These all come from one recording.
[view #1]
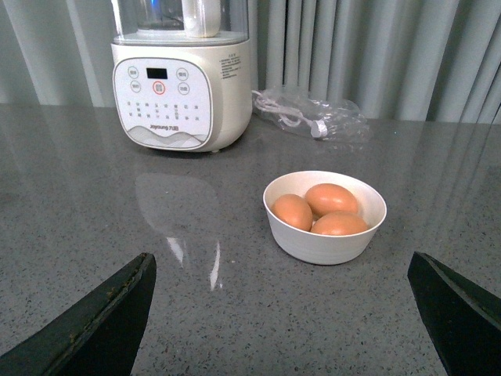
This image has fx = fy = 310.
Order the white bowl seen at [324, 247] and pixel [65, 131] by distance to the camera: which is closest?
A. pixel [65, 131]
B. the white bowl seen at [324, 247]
B. the white bowl seen at [324, 247]
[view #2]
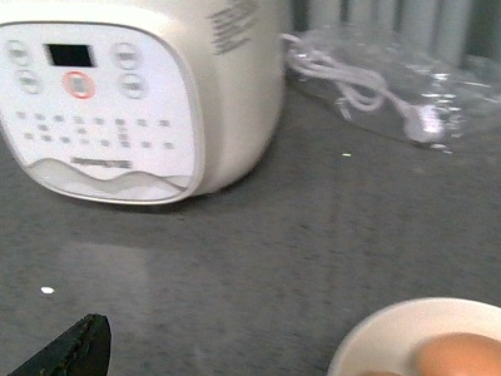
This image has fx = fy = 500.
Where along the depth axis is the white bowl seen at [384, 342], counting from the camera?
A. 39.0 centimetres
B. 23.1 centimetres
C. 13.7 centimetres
B. 23.1 centimetres
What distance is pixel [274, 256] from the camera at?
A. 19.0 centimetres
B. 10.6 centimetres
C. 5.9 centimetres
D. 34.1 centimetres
D. 34.1 centimetres
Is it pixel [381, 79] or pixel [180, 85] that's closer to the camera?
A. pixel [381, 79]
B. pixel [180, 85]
B. pixel [180, 85]
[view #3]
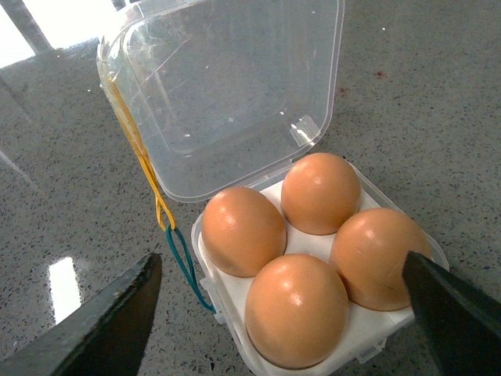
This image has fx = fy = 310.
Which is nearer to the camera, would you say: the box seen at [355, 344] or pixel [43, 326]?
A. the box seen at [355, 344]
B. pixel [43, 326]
A. the box seen at [355, 344]
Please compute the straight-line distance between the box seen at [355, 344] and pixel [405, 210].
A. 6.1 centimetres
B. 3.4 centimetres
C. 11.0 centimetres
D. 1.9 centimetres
C. 11.0 centimetres
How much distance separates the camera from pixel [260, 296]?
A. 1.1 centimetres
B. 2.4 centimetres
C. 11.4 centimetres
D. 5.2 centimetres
C. 11.4 centimetres
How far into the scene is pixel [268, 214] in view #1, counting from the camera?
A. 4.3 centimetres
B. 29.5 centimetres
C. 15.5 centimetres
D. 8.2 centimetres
B. 29.5 centimetres
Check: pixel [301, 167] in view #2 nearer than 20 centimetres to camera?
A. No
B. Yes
A. No
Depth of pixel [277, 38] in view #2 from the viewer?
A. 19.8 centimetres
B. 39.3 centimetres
B. 39.3 centimetres
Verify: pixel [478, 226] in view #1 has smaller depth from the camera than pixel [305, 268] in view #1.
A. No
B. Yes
A. No
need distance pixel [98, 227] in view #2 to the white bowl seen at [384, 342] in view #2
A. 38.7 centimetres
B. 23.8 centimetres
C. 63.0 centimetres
B. 23.8 centimetres
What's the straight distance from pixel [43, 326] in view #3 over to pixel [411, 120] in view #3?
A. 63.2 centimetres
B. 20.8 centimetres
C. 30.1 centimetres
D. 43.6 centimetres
C. 30.1 centimetres
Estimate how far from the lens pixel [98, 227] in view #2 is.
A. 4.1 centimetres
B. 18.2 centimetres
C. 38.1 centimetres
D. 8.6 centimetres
C. 38.1 centimetres
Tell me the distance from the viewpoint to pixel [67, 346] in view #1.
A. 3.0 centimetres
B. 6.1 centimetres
B. 6.1 centimetres
